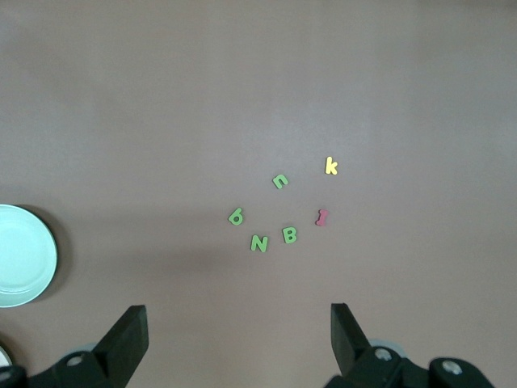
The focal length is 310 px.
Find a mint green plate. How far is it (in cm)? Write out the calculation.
Position in the image: (27, 244)
Edge pixels: (28, 212), (28, 301)
Size in the image = 301 - 212 = 89 px
Actual size ≈ 17.4 cm
Distance = focal length · actual size / size in the image = 310 · 17.4 / 89 = 60.6 cm
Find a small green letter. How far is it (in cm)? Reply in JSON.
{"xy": [236, 218], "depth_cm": 62.1}
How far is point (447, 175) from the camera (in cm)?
63.5
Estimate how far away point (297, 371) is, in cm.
65.4
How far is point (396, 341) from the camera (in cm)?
65.8
